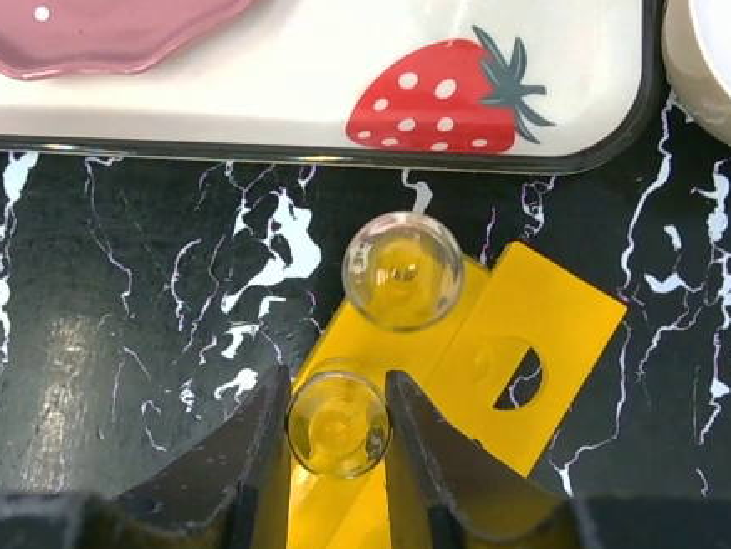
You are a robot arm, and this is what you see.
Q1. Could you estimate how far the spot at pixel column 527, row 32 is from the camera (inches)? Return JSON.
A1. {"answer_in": 11.4}

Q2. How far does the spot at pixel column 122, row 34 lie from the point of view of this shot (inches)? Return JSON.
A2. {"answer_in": 10.9}

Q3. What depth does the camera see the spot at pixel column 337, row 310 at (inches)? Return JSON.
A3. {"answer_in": 11.1}

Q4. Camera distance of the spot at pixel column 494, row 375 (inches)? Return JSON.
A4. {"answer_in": 7.6}

